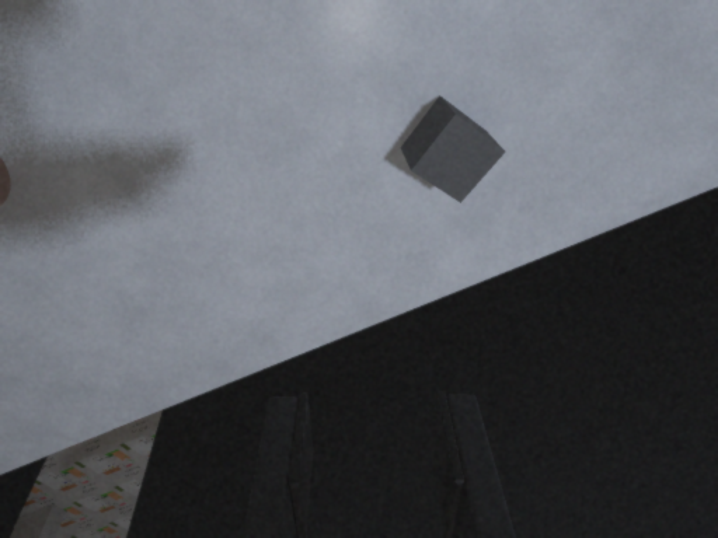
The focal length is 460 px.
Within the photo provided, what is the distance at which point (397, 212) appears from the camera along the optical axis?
48.0 cm

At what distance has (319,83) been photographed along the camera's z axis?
396 mm

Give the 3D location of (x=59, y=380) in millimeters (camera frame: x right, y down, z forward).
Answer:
(-370, 138, 572)

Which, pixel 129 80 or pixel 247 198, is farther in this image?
pixel 247 198

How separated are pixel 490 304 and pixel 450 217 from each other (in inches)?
19.89

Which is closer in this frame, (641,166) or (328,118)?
(328,118)

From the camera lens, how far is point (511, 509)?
656 millimetres

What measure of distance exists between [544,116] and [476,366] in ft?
1.741

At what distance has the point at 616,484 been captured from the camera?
0.624m

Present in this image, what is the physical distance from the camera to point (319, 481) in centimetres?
81.7

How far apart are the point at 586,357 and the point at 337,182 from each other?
56.6cm

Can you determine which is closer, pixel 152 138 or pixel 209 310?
pixel 152 138

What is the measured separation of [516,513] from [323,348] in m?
0.539

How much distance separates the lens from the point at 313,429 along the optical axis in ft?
2.972

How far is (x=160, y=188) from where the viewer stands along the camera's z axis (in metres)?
0.438

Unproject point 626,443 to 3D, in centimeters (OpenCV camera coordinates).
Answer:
(37.8, 24.7, 65.5)

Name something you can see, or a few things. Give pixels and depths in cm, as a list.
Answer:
- block [450, 150]: 38.9 cm

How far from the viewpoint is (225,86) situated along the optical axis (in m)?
0.390
